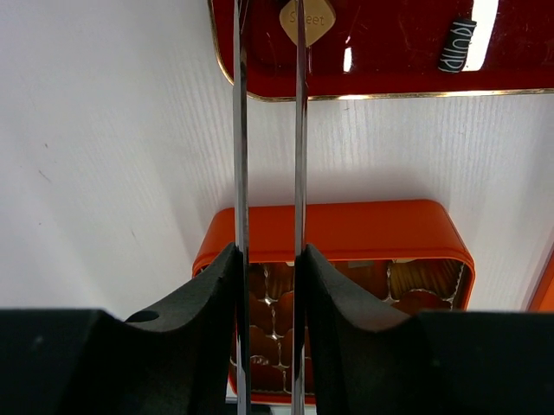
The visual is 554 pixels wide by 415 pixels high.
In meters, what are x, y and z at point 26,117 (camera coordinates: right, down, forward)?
(-0.178, -0.065, 0.238)

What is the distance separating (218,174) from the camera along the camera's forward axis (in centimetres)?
24.9

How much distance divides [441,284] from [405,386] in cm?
22.3

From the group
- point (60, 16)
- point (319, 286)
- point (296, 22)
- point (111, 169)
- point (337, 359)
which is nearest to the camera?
point (337, 359)

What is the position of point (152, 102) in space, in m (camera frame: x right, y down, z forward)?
(-0.082, -0.071, 0.223)

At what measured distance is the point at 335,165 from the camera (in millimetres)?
236

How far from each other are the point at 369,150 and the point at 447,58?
0.226 feet

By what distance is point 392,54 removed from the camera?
0.189 metres

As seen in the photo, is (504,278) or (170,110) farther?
(504,278)

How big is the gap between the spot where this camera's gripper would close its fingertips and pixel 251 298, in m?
0.121

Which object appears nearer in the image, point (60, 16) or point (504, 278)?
point (60, 16)

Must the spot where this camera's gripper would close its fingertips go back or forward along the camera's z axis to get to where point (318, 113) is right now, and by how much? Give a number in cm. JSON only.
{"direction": "forward", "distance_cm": 6.7}

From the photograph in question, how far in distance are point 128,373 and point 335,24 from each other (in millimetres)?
195

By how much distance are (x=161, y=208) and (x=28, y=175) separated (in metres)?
0.109

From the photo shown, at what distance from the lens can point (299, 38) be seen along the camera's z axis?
0.180 meters

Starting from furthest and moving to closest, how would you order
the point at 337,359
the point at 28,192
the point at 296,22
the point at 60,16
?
the point at 28,192
the point at 60,16
the point at 296,22
the point at 337,359

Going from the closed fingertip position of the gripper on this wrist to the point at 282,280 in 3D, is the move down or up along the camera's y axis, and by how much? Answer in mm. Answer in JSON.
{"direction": "down", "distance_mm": 34}

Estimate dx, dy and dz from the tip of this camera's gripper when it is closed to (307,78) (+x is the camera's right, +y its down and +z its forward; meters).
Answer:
(0.021, -0.096, 0.051)

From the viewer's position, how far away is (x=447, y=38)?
0.180 meters

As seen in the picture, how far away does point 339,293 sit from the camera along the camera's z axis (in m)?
0.089

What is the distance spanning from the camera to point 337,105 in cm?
21.2

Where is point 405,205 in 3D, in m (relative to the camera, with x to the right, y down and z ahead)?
(0.091, -0.003, 0.242)

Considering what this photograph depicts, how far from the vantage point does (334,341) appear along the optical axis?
0.066 m

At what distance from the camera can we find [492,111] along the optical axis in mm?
204

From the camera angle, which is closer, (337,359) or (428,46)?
(337,359)

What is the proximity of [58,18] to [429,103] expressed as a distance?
0.747 feet

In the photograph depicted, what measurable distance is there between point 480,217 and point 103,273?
332 millimetres
